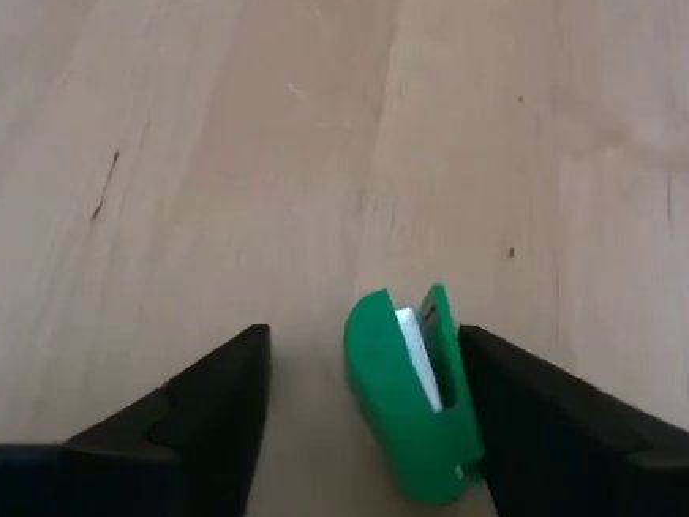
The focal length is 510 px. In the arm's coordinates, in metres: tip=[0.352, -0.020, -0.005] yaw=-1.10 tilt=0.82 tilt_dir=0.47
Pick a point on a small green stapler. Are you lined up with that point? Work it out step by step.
Small green stapler: at (410, 394)
Spot straight below the gripper: (361, 347)
Offset right in the picture ~ 0.007 m
Offset up in the picture ~ -0.013 m
Picture right, in the arm's axes = (cos(yaw), sin(yaw)) = (cos(-1.10), sin(-1.10)) = (0.454, -0.891)
Picture up, in the arm's axes = (-sin(yaw), cos(yaw)) = (0.891, 0.454)
Move = offset right * picture right + offset up * picture up = 0.007 * (0.454, -0.891) + (-0.013) * (0.891, 0.454) = (-0.008, -0.012) m
Goal = tip + move = (0.352, -0.020) + (-0.008, -0.012) = (0.344, -0.032) m
Length of the move = sqrt((-0.008)**2 + (-0.012)**2) = 0.014 m
Lined up (within 0.02 m)? 0.014 < 0.02, so yes
